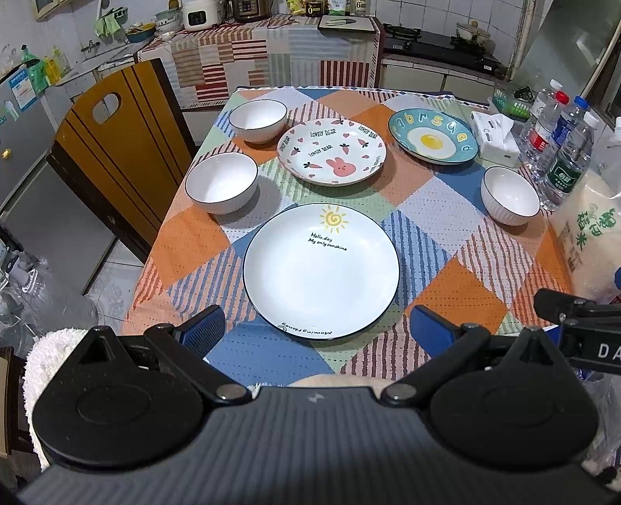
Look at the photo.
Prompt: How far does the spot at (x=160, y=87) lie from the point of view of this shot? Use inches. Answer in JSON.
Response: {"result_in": 24.1}

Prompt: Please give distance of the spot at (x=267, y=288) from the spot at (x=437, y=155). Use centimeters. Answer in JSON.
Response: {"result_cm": 42.3}

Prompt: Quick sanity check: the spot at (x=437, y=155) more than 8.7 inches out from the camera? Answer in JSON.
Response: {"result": true}

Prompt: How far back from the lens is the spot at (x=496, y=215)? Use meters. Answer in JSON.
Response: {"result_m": 0.411}

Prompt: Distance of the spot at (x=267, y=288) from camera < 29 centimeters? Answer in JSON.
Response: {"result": false}

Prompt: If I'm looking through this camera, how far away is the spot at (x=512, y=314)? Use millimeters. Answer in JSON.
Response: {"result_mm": 345}

